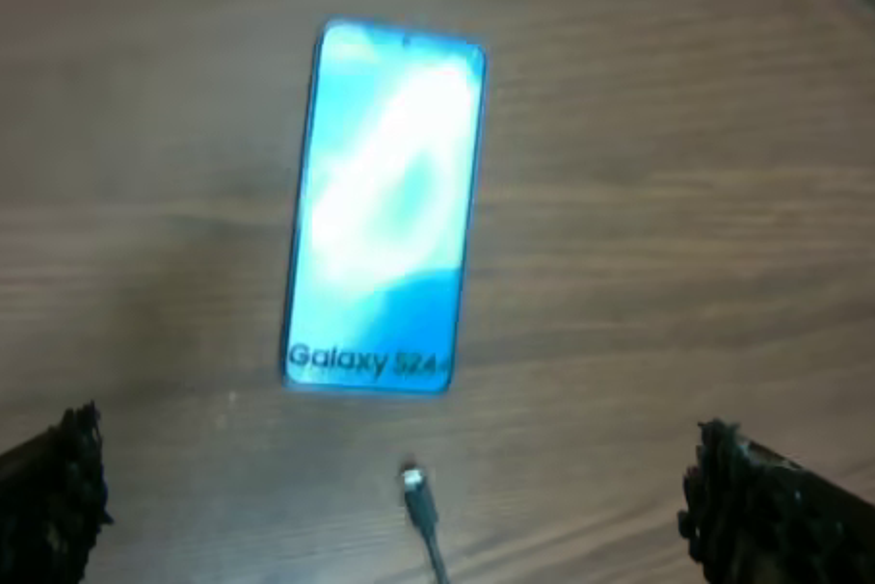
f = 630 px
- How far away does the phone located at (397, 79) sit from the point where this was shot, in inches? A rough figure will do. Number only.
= 11
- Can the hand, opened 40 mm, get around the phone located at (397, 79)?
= No.
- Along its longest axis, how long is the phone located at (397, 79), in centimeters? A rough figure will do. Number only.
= 16
